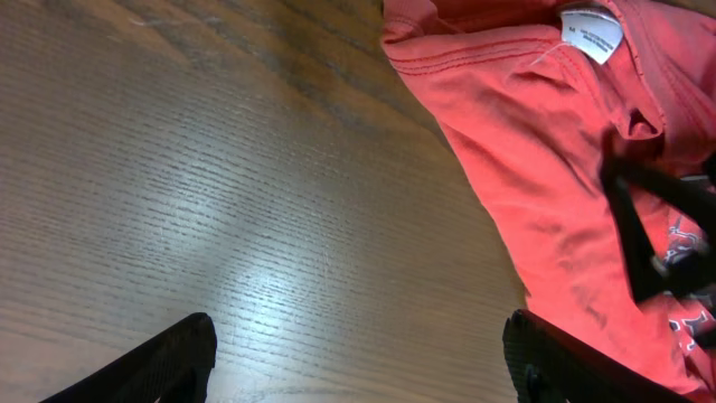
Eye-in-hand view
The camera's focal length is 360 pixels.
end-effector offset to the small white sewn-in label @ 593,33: right 0.118 m, up 0.069 m, forward 0.130 m
